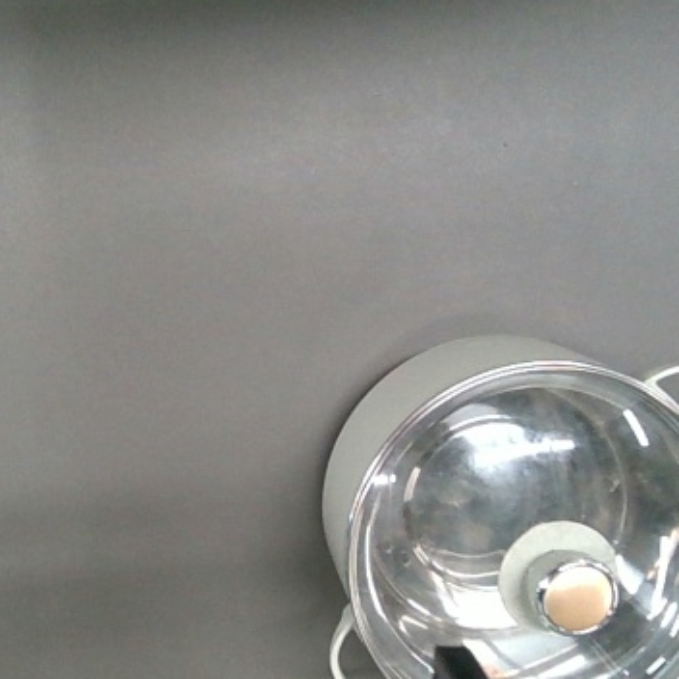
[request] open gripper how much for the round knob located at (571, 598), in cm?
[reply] around 4.0 cm
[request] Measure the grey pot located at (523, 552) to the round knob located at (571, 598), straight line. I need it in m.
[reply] around 0.036 m
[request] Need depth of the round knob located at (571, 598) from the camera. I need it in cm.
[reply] around 40.2 cm
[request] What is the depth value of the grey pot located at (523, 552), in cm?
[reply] around 42.6 cm
